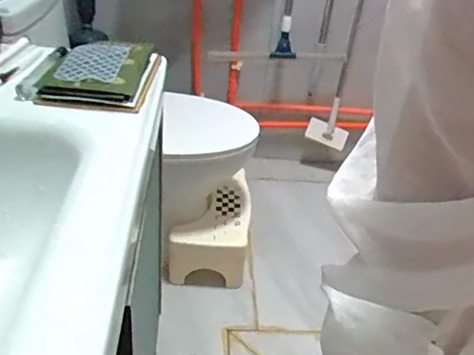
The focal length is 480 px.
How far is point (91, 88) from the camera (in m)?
0.548
